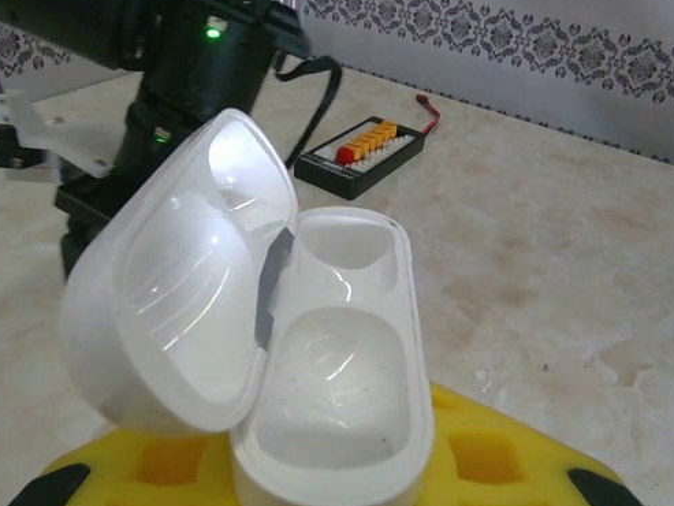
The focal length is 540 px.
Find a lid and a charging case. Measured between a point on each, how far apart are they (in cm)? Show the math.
Lid: pixel (168, 322), depth ≈ 5.6 cm
Charging case: pixel (226, 311), depth ≈ 6.4 cm
Offset in the image plane ≈ 0.5 cm
Depth offset = 6.4 - 5.6 = 0.8 cm
Distance = √(offset in the image plane² + depth offset²) = √(0.5² + 0.8²) = 0.9 cm
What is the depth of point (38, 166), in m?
0.290
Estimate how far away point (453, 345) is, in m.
0.344
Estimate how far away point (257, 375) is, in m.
0.060
